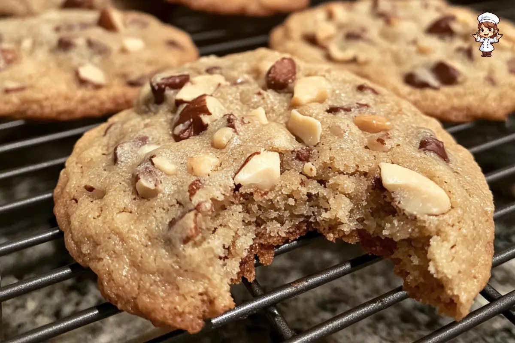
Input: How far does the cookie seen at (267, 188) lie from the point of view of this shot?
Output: roughly 134 mm
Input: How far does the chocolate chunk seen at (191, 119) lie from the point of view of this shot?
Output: roughly 144 mm
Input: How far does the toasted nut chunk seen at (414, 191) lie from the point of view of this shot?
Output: roughly 130 mm
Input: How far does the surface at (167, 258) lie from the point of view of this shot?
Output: roughly 127 mm
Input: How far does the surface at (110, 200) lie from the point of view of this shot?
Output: roughly 135 mm
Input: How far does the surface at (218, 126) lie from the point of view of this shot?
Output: roughly 142 mm
